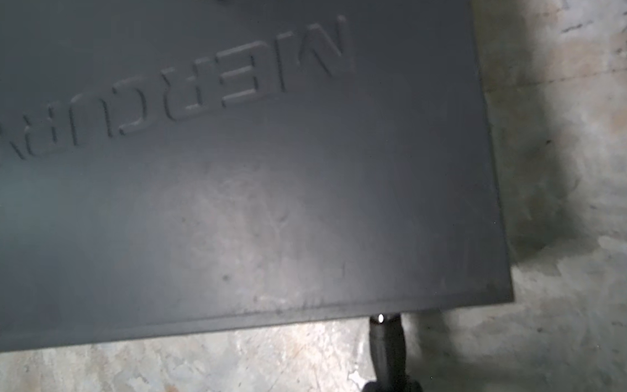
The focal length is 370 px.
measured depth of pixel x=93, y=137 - 4.4 inches
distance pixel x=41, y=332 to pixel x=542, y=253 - 5.4 inches
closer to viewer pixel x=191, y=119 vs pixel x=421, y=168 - pixel x=421, y=168
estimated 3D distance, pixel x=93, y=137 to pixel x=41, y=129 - 0.7 inches
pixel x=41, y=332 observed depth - 4.8 inches
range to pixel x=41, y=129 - 4.7 inches
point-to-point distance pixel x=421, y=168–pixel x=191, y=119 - 2.2 inches
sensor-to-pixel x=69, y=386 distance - 6.0 inches
